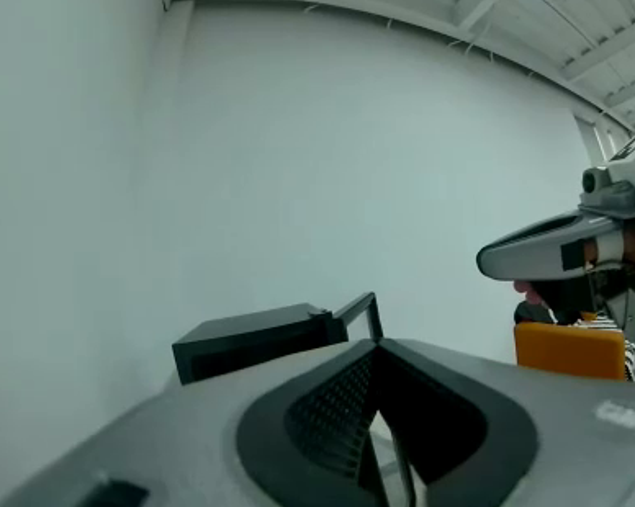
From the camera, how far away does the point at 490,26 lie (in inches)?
50.34

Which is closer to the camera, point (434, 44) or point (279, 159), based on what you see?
point (279, 159)

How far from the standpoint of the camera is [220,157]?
1.017m

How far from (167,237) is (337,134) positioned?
89.2 cm

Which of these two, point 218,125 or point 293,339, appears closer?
point 293,339

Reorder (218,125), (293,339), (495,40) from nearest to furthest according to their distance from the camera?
(293,339) < (218,125) < (495,40)

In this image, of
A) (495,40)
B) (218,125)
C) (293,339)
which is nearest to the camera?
(293,339)

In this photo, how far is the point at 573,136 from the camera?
1.722 m

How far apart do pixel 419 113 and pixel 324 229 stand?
942 mm

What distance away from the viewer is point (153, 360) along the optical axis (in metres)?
0.885

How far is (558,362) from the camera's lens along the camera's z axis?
2.954 feet

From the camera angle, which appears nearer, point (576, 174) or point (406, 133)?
point (406, 133)

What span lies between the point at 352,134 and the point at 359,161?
148mm

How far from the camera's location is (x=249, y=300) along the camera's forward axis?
99.6cm

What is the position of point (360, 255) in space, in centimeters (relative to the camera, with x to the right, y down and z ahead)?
(19.3, 1.3, 109.8)

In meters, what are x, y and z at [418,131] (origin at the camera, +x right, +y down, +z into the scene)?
(0.565, -0.703, 1.228)

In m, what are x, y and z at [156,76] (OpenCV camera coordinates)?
(-0.830, -0.824, 0.954)

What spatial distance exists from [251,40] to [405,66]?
97.2cm

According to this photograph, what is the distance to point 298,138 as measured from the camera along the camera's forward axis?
109.1 cm

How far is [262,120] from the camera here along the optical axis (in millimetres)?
1065

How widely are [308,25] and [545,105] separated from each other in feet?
8.350

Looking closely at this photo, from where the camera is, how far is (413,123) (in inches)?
48.32

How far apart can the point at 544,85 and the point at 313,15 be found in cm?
273.2
